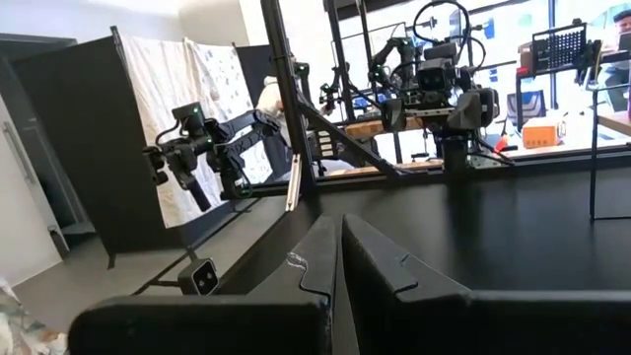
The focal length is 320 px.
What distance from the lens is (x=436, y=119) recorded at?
58.0 centimetres

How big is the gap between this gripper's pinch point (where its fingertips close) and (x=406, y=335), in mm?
57

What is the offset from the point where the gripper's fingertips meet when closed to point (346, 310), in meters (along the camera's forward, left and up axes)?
(0.279, -0.029, -0.142)

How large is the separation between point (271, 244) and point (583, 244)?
46.8 centimetres

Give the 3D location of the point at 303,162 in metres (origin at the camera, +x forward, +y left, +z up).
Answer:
(0.804, 0.028, 0.040)

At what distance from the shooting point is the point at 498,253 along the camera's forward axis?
1.395 feet

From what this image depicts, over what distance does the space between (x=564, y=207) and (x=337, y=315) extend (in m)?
0.402

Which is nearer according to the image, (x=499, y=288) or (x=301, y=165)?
(x=499, y=288)

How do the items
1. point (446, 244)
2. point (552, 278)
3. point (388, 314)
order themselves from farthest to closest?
1. point (446, 244)
2. point (552, 278)
3. point (388, 314)

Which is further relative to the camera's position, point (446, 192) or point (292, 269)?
point (446, 192)

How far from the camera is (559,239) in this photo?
42.4 cm

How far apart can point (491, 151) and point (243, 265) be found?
575 mm

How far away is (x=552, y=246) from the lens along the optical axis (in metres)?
0.413

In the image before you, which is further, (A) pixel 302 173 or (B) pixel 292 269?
(A) pixel 302 173

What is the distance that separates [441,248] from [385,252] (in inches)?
17.17

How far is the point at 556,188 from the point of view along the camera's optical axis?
569 millimetres

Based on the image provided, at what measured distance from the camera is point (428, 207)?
2.012ft

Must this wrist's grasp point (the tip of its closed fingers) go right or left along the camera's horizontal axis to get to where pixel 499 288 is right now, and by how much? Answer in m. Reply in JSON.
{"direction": "right", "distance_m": 0.201}

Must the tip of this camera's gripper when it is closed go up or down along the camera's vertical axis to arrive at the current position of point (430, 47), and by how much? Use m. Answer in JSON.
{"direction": "up", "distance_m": 0.271}

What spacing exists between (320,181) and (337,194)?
0.264ft

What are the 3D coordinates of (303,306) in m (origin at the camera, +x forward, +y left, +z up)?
(0.037, 0.001, -0.015)

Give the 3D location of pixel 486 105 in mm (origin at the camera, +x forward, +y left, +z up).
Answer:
(508, -275, 117)

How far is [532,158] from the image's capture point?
27.14 inches

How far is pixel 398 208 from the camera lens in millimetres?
637

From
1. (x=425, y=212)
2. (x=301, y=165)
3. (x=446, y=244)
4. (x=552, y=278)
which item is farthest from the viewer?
(x=301, y=165)

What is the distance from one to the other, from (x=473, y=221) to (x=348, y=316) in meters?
0.279

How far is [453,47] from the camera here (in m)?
0.575
